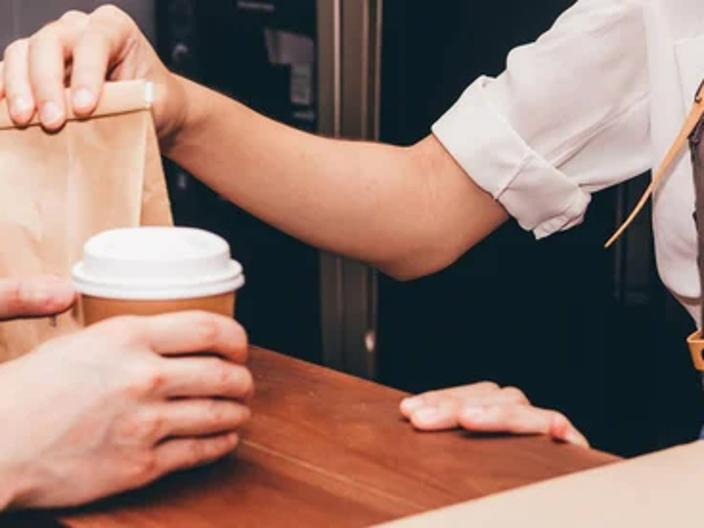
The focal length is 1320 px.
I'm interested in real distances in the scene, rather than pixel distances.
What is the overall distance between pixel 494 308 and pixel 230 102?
1249 mm

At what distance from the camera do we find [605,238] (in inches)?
91.7

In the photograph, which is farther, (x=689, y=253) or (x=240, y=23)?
(x=240, y=23)

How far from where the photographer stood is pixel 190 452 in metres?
0.86

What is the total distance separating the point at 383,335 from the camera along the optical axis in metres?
2.79

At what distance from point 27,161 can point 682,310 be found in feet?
4.68

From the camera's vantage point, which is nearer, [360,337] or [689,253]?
[689,253]

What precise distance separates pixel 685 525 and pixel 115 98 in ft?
1.66

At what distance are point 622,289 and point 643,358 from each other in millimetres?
122

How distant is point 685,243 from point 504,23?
1156 millimetres

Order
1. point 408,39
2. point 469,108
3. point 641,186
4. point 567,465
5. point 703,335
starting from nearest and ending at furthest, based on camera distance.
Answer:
point 567,465
point 703,335
point 469,108
point 641,186
point 408,39

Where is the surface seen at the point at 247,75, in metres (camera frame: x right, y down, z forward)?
(-0.24, -0.43, 3.00)

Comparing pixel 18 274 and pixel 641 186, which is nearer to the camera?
pixel 18 274

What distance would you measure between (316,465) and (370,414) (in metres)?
0.13

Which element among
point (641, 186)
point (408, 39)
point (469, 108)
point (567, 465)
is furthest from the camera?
point (408, 39)

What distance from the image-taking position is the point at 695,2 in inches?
55.3

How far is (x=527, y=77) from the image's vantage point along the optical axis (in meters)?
1.55

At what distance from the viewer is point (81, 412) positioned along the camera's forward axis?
809mm

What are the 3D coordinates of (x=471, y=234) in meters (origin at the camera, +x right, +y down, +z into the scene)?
(0.15, -0.04, 1.64)

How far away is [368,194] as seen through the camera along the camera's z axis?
5.16 feet

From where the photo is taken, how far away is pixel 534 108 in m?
1.56

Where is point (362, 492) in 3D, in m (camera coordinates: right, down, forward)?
(0.01, 0.15, 0.85)

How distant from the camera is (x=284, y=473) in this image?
2.93ft
